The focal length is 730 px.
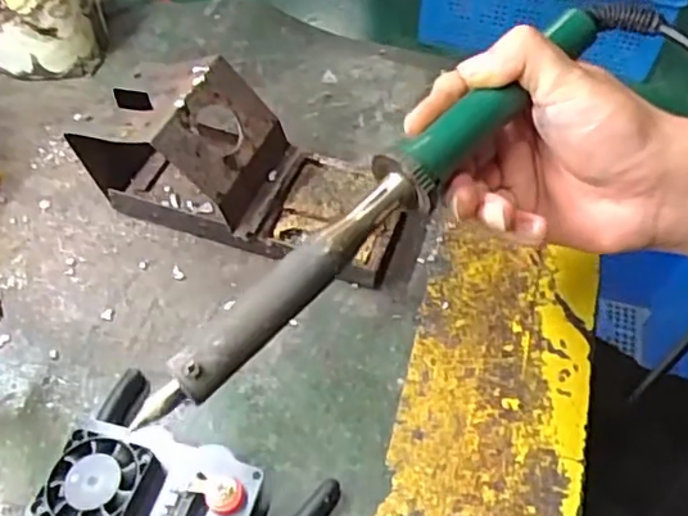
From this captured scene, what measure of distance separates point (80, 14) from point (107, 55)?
0.039 meters

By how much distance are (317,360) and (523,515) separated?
4.80 inches

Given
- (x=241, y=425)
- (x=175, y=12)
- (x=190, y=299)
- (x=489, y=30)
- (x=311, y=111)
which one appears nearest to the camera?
(x=241, y=425)

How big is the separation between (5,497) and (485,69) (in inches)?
11.08

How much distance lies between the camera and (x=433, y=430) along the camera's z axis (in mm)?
353

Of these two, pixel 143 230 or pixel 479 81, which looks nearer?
pixel 479 81

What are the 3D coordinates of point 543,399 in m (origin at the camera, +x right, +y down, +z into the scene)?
(0.100, 0.071, 0.364)

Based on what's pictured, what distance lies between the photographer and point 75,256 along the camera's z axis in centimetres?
40.7

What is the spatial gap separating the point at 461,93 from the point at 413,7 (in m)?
1.539

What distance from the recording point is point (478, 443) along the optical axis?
349mm

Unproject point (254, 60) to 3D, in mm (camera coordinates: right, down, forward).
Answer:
(-62, -138, 510)

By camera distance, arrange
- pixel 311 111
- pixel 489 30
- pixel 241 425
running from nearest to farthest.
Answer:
1. pixel 241 425
2. pixel 311 111
3. pixel 489 30

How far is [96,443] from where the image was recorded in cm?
31.6

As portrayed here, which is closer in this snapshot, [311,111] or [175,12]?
[311,111]

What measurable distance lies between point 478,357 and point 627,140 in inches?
5.28

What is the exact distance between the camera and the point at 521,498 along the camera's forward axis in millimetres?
332

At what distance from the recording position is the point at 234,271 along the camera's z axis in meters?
0.405

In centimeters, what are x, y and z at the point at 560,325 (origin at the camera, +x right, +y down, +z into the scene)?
(11.6, 3.6, 39.1)

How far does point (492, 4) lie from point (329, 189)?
1.278 meters

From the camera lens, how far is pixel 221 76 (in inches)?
15.03

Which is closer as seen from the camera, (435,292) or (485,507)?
(485,507)

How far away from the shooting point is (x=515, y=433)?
1.155ft

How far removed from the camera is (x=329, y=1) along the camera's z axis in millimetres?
1805
